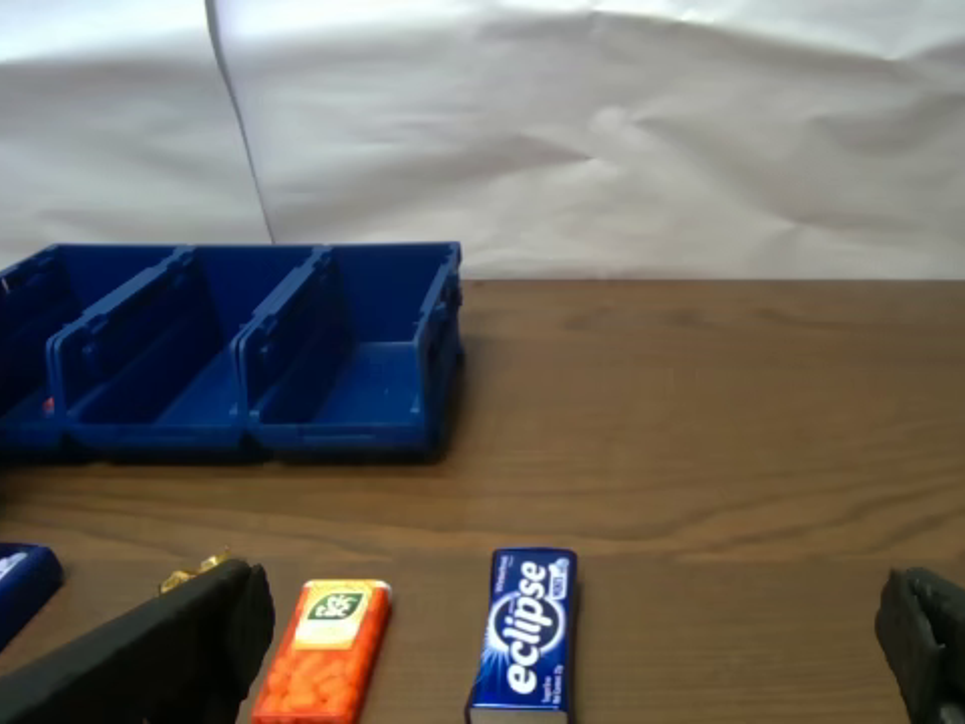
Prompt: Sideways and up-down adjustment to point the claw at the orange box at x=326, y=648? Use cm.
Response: 10.4 left, 15.0 down

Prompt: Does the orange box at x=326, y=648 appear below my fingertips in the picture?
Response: yes

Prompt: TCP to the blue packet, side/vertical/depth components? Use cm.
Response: 2.3 left, 14.2 down, 10.5 forward

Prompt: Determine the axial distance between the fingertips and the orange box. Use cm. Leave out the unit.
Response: 10.3

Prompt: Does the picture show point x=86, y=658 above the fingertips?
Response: no

